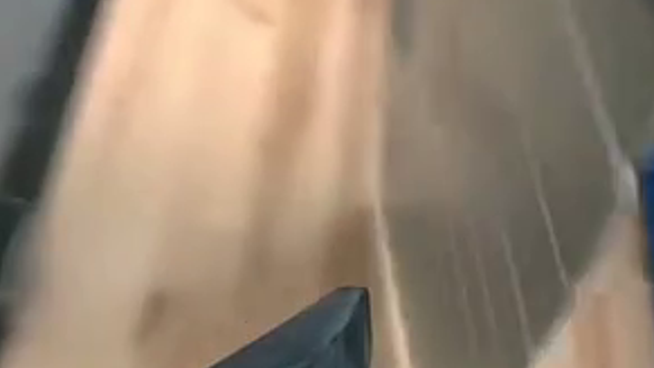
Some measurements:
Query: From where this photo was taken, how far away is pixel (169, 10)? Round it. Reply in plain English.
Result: Its depth is about 18 inches.
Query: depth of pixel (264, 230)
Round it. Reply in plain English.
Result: The camera is 17 inches from pixel (264, 230).
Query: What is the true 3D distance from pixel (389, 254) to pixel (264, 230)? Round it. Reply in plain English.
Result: Estimated: 3 inches.
